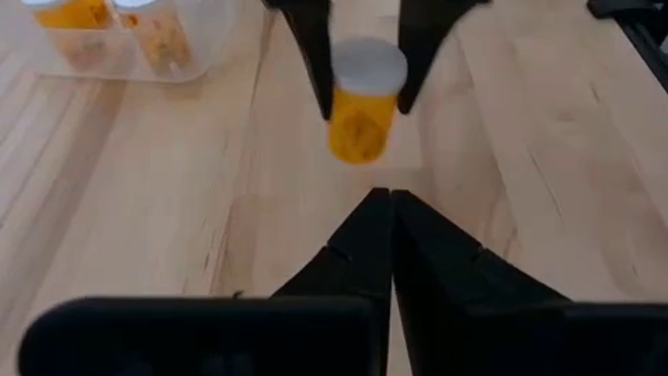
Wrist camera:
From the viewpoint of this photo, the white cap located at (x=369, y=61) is 9.8 inches away.
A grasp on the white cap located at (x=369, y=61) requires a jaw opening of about 1.6 inches.
